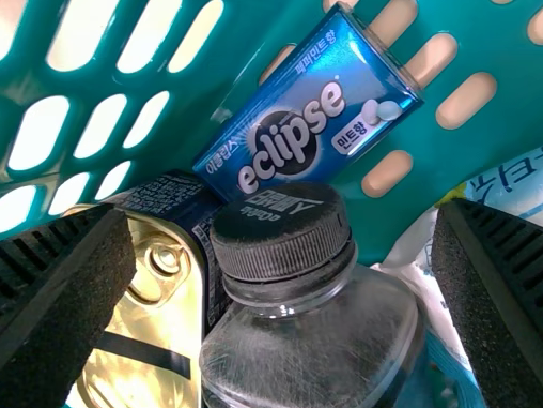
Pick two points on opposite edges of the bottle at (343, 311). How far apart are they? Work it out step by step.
Physical size ≈ 6.2 cm
Opposite edges: (228, 311), (423, 311)
Size in the image = 423 - 228 = 195 px
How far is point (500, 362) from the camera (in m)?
0.076
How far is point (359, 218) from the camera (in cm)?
16.2
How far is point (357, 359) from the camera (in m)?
0.111
